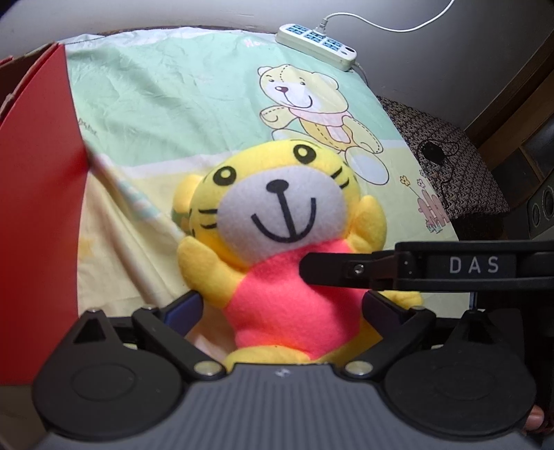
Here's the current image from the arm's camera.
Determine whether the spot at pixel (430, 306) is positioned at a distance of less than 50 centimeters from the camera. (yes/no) Yes.
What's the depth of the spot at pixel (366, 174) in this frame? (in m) 0.301 meters.
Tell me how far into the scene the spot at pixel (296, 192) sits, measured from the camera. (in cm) 14.7 centimeters.
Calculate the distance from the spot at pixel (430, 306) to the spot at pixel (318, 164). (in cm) 20.4 centimeters.
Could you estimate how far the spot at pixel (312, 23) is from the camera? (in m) 0.467 meters.
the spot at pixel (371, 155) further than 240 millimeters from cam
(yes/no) Yes.
